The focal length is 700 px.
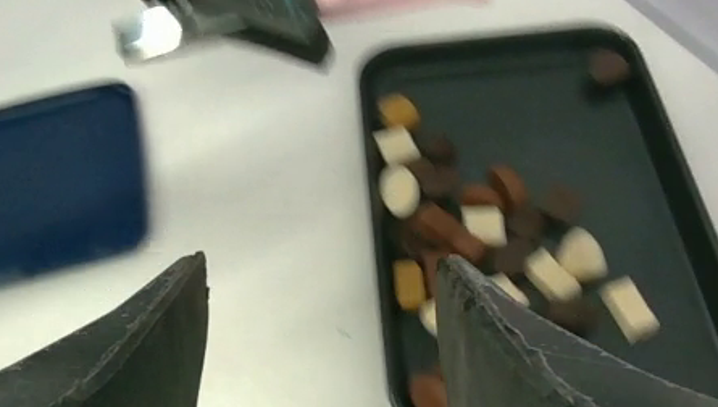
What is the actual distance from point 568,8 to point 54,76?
0.492 m

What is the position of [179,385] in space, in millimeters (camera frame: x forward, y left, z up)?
(118, 31, -31)

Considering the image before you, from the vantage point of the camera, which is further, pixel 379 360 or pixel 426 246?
pixel 426 246

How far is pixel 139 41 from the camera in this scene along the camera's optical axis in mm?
316

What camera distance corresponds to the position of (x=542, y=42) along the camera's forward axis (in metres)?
0.616

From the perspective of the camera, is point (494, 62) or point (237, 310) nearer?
point (237, 310)

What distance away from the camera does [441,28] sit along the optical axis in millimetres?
655

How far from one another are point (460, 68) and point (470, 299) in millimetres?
530

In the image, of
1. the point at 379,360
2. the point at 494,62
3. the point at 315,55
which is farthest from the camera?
the point at 494,62

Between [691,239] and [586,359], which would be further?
[691,239]

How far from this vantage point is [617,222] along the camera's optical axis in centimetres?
53.3

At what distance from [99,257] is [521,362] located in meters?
0.502

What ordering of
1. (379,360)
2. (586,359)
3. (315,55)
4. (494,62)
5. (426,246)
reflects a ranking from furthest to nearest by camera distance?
(494,62) → (426,246) → (379,360) → (315,55) → (586,359)

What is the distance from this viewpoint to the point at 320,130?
597 millimetres

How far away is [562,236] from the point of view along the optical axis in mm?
525

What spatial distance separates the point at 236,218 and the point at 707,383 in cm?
35.2

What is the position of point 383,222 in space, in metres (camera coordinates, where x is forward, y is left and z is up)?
(0.524, -0.018, -0.014)

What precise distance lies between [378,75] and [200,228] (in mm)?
206

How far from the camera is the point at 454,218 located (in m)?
0.536

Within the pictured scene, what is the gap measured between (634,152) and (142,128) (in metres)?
0.415

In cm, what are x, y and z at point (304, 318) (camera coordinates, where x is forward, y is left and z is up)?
(50.4, 4.0, -8.3)

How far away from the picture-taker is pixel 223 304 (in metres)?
0.513

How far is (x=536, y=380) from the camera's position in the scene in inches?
3.23
